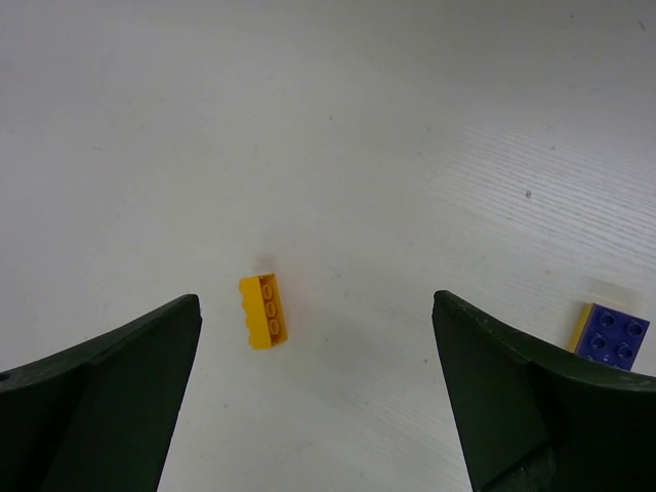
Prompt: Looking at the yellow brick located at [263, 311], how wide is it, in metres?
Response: About 0.035 metres.

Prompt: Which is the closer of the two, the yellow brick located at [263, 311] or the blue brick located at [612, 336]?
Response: The blue brick is the nearer one.

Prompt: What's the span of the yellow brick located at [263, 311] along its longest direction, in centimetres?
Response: Best guess, 6.3 centimetres.

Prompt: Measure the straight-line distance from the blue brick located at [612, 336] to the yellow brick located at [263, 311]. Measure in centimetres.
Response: About 25.7 centimetres, straight-line.

